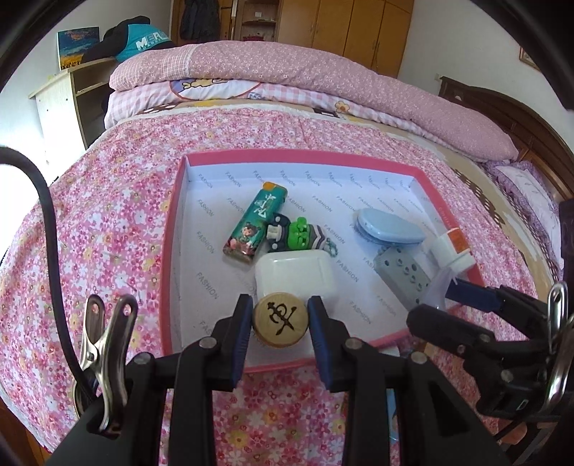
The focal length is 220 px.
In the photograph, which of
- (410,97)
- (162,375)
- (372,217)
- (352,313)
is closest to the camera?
(162,375)

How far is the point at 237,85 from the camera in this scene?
509 mm

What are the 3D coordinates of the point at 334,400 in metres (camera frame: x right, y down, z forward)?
(0.038, 0.104, 0.117)

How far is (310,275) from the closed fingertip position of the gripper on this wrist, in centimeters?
2.8

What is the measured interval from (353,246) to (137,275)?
0.178 meters

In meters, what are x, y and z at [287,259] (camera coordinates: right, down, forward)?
(0.006, 0.009, 0.144)

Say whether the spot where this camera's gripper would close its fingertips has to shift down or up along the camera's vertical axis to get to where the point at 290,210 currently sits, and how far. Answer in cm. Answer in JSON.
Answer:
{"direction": "up", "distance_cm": 6.5}

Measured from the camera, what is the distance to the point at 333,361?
72 millimetres

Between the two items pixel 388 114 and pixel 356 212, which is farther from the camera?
pixel 388 114

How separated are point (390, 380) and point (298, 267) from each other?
9.2cm

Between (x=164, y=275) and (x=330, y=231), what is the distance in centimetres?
13.6

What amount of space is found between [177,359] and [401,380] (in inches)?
3.44

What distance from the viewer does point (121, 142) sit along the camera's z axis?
0.251 meters

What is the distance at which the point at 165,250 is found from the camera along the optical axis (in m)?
0.124

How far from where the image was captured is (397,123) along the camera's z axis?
609 mm

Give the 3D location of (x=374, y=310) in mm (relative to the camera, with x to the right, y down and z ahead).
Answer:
(75, 51, 155)

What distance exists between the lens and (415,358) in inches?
2.52

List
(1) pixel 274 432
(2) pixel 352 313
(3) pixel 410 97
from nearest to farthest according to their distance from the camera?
(1) pixel 274 432
(2) pixel 352 313
(3) pixel 410 97

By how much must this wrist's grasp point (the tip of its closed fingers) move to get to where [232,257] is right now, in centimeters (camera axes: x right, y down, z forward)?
(-3.3, -2.6, 2.7)

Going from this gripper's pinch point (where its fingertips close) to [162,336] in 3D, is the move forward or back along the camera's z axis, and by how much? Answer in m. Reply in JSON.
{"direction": "back", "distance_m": 0.035}

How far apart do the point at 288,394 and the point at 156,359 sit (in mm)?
88

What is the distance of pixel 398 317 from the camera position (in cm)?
15.5

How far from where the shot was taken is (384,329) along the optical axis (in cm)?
14.8

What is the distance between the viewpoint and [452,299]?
0.135 m

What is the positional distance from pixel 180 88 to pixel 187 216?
57.5cm

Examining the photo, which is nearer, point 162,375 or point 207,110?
point 162,375

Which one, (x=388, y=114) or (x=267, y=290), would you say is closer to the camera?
(x=267, y=290)
